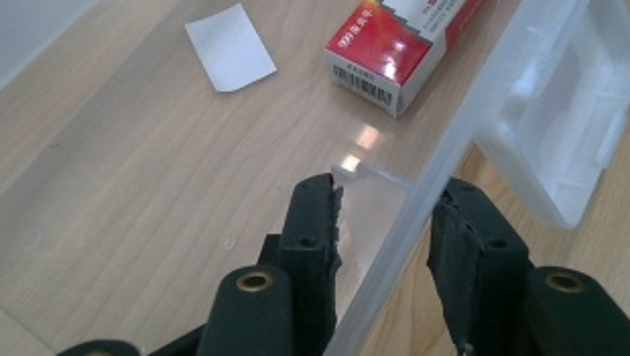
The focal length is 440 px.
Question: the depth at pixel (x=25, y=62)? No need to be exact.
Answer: Approximately 25 centimeters

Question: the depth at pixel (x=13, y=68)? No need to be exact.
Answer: Approximately 25 centimeters

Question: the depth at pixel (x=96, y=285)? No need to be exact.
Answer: Approximately 19 centimeters

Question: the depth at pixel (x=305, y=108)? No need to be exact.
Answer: Approximately 21 centimeters

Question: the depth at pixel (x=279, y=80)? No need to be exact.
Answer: Approximately 22 centimeters

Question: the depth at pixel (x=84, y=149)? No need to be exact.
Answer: Approximately 22 centimeters

